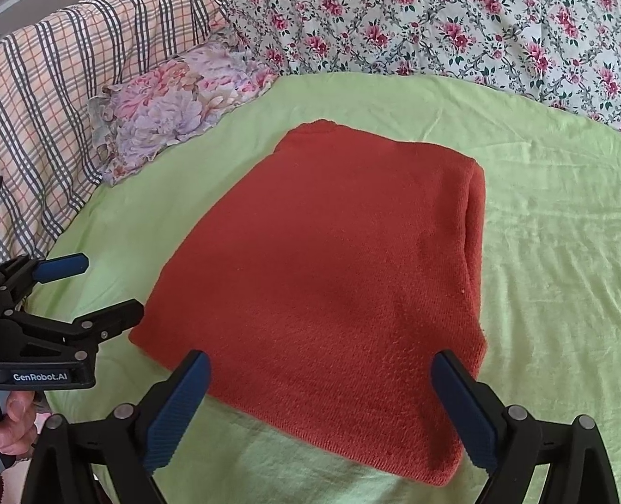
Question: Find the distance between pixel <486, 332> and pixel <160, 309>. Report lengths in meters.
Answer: 0.24 meters

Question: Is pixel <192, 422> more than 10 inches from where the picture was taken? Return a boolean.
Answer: false

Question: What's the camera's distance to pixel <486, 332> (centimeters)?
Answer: 17 centimeters

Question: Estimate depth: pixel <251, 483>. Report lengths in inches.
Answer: 5 inches

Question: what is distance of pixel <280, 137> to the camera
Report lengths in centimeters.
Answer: 42 centimeters

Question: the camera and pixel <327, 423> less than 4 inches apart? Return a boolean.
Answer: false

